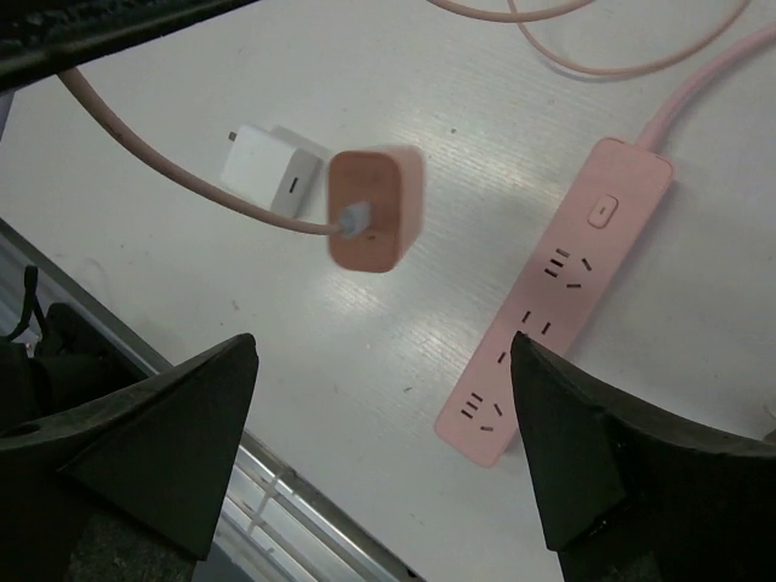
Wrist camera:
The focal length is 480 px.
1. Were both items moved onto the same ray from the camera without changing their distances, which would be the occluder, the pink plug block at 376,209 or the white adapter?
the pink plug block
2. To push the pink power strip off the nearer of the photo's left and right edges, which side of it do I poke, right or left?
left
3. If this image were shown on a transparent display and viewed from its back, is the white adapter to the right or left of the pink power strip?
right
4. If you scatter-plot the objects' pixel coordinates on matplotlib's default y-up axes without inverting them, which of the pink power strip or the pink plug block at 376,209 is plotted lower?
the pink plug block
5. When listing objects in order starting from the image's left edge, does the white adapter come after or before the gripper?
before
